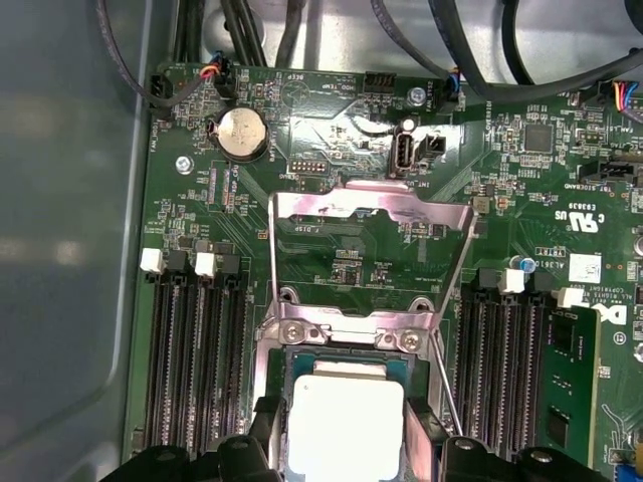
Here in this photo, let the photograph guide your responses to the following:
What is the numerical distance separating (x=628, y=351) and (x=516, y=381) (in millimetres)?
49

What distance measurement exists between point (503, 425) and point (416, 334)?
5.1 centimetres

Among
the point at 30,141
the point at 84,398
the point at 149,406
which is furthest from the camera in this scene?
the point at 149,406

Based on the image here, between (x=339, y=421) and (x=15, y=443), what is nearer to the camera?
(x=15, y=443)

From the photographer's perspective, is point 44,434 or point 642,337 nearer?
point 44,434

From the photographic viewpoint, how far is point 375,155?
165 mm

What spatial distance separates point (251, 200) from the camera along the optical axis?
165 millimetres

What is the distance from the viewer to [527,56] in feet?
0.585

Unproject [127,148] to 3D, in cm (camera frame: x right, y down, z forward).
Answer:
(-7.6, -3.8, 15.6)

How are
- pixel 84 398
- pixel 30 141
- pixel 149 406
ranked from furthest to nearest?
pixel 149 406
pixel 84 398
pixel 30 141

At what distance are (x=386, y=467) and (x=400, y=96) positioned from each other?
148 millimetres

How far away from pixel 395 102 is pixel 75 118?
0.118 metres

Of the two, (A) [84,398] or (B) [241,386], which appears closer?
(A) [84,398]

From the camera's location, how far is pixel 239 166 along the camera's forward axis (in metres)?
0.166

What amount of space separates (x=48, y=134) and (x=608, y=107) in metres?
0.207

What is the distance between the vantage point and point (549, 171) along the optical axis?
0.164 meters

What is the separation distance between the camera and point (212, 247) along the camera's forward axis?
164mm

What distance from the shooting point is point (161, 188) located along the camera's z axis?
16.6cm

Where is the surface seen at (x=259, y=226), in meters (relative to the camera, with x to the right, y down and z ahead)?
(-0.025, -0.008, 0.165)

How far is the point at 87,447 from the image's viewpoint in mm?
143

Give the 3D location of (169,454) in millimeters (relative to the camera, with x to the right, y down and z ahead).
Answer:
(-38, 53, 101)

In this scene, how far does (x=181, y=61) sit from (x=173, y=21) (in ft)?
0.060

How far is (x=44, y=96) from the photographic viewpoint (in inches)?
4.35
